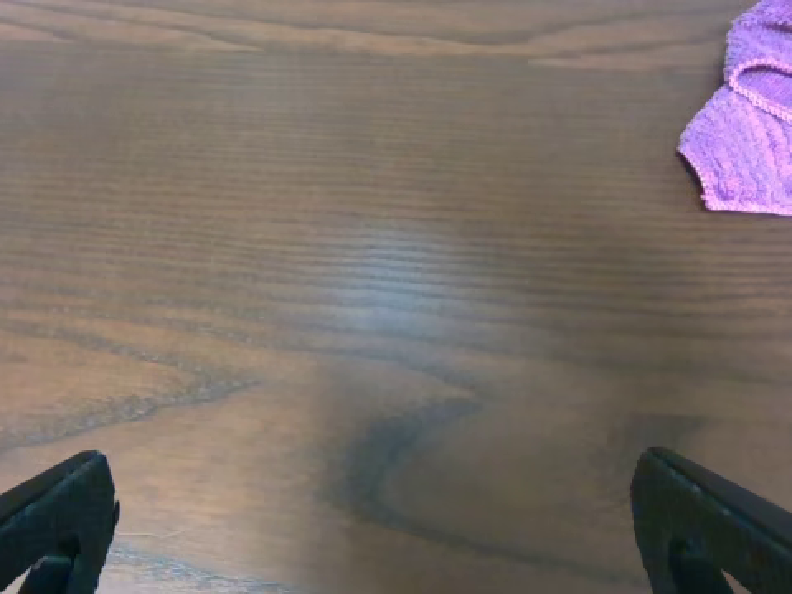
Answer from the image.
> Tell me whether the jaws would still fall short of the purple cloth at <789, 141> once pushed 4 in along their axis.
Yep
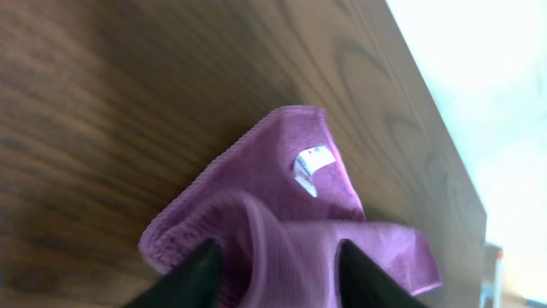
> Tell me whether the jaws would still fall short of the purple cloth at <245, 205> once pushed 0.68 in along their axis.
Yep
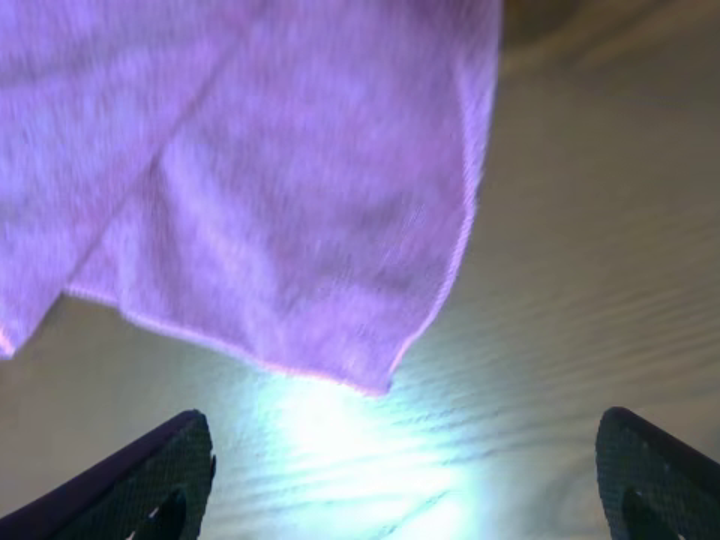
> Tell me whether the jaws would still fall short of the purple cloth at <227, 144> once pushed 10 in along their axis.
Nope
